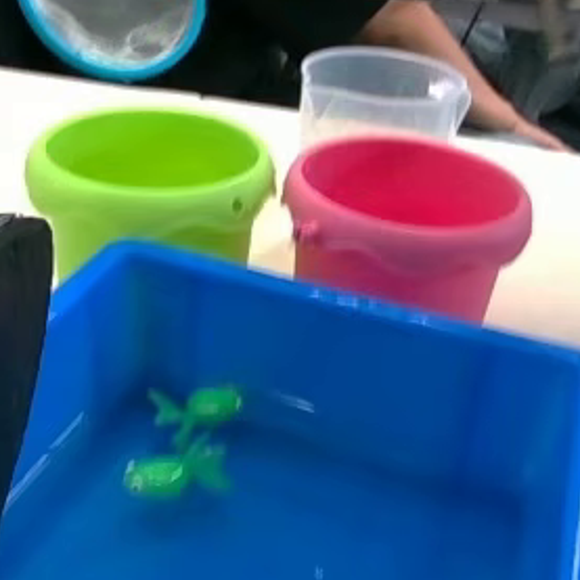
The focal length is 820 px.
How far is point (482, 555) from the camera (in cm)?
30.0
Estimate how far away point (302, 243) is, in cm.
36.1
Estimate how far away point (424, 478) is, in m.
0.33
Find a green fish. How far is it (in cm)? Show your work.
Pixel: (212, 407)
Opposite edges: (155, 419), (234, 414)
Size in pixels = √((234 - 155)² + (419 - 414)²) = 79 px
True size ≈ 3.4 cm
Distance from the camera = focal length · true size / size in pixels = 820 · 3.4 / 79 = 35.3 cm
